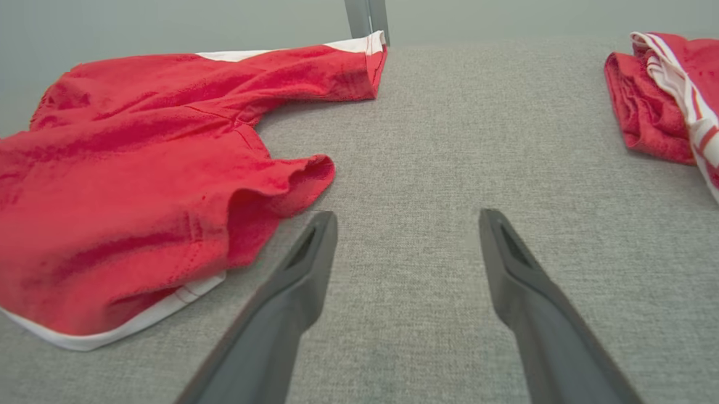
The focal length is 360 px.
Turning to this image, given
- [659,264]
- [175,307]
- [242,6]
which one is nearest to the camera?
[659,264]

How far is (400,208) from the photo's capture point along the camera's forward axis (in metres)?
0.193

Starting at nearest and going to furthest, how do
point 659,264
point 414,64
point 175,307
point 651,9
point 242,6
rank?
1. point 659,264
2. point 175,307
3. point 414,64
4. point 651,9
5. point 242,6

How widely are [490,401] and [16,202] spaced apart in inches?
10.88

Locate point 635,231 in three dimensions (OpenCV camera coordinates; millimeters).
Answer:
(132, 15, 158)

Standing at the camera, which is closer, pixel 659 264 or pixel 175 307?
pixel 659 264

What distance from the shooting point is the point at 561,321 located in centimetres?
6.7

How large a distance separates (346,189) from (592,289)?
0.133 m

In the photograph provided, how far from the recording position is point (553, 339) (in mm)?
65

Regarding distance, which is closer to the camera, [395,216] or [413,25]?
[395,216]

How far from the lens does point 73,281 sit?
0.544 feet

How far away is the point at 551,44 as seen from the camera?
12.56 inches

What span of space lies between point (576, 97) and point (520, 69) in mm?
61

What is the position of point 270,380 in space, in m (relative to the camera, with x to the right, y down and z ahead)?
(-0.016, 0.032, 0.067)

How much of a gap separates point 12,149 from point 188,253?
0.169 meters

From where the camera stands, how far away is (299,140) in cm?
25.4

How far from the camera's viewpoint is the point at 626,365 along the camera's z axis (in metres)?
0.124

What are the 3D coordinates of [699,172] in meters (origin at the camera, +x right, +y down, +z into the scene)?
(0.185, -0.016, 0.174)

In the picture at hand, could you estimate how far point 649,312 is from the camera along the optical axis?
0.134 meters

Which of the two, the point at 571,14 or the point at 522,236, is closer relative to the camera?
the point at 522,236

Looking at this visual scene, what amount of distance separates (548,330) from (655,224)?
141 millimetres

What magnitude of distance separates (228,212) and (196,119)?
0.103 m

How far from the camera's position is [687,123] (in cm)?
17.6
